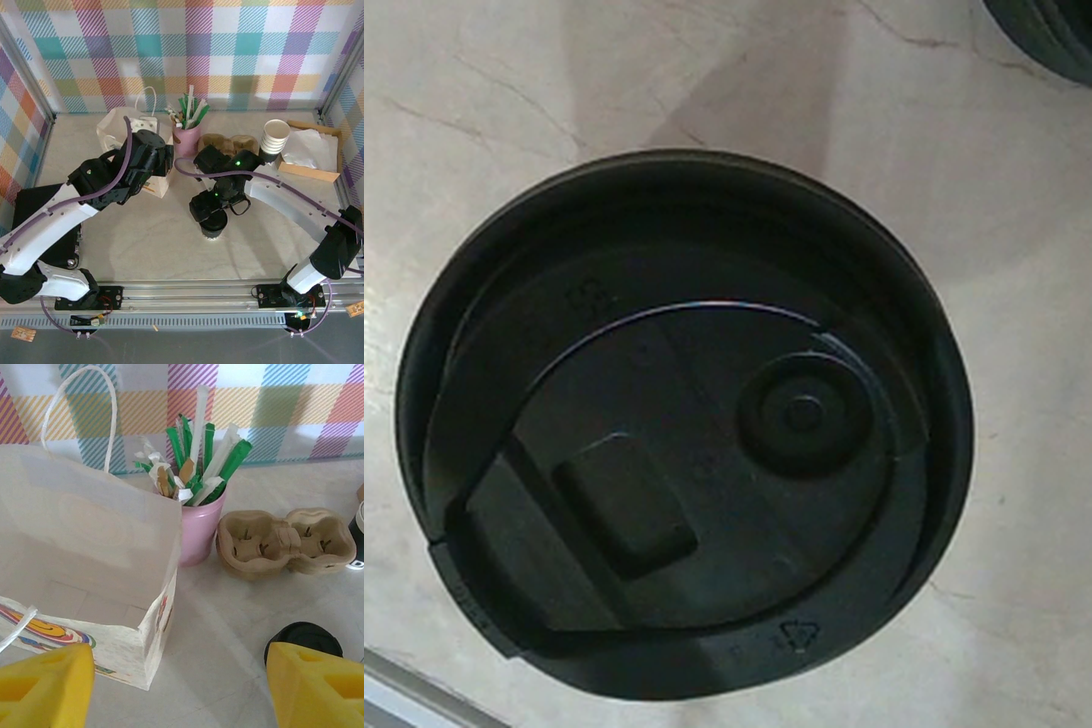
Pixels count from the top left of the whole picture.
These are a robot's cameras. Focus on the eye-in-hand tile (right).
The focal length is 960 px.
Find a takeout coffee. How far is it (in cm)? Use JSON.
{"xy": [684, 424], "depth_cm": 13.1}
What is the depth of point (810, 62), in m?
0.234
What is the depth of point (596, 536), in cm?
13.8
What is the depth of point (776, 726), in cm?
28.8
